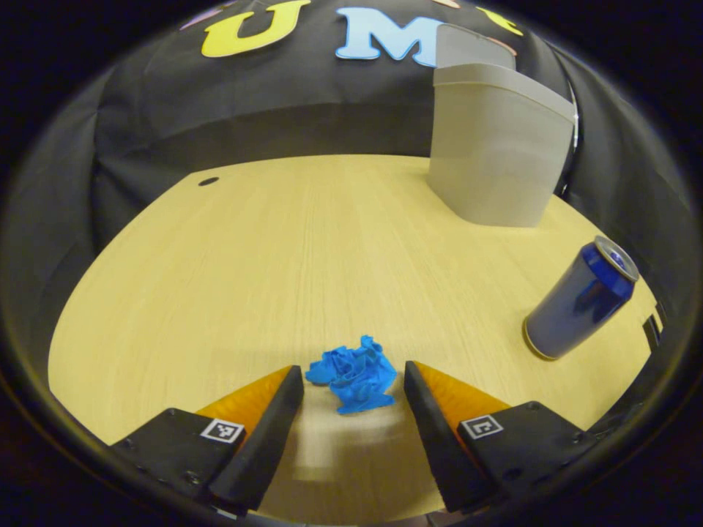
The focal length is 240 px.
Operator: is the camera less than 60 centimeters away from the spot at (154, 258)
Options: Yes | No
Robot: Yes
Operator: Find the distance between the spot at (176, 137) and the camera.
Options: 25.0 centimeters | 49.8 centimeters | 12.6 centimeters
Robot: 49.8 centimeters
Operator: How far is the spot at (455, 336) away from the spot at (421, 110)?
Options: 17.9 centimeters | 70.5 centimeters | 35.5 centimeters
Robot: 70.5 centimeters
